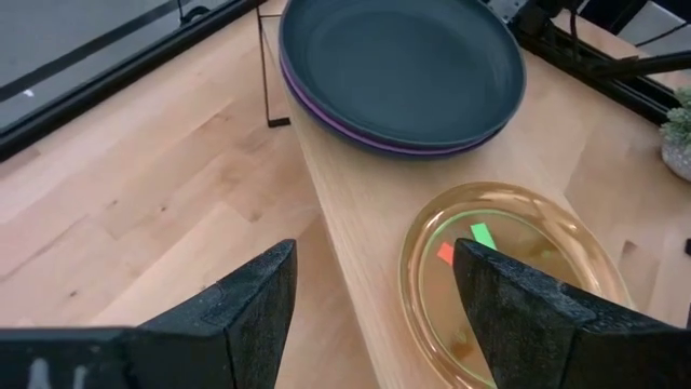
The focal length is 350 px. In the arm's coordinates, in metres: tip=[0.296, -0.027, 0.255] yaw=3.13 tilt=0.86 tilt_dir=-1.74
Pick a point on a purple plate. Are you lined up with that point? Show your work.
Purple plate: at (392, 149)
Spot straight below the gripper: (309, 346)
Offset right in the picture ≈ 0.037 m
Offset up in the picture ≈ 0.110 m
Picture right, in the arm's axes = (cos(yaw), sin(yaw)) = (cos(3.13), sin(3.13)) = (-1.000, 0.012)
Picture up, in the arm's axes = (-sin(yaw), cos(yaw)) = (-0.012, -1.000)
Move = offset right * picture right + offset up * picture up = 0.037 * (-1.000, 0.012) + 0.110 * (-0.012, -1.000) = (-0.038, -0.110) m
Target = tip + move = (0.296, -0.027) + (-0.038, -0.110) = (0.258, -0.137) m
Distance to move = sqrt((-0.038)^2 + (-0.110)^2) = 0.116 m
Lined up (within 0.02 m)? 0.116 >= 0.02, so no
